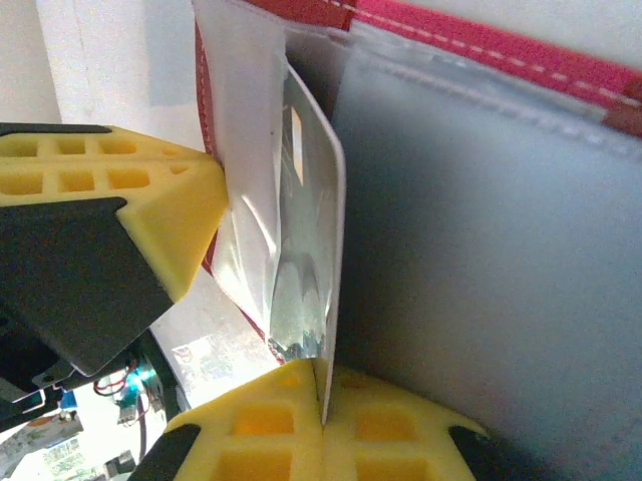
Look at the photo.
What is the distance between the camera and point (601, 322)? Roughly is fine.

5 centimeters.

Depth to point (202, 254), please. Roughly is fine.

12 centimeters.

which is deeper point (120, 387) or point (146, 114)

Point (120, 387).

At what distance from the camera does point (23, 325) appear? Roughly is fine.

10 centimeters.

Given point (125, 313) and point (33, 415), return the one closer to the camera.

Point (125, 313).

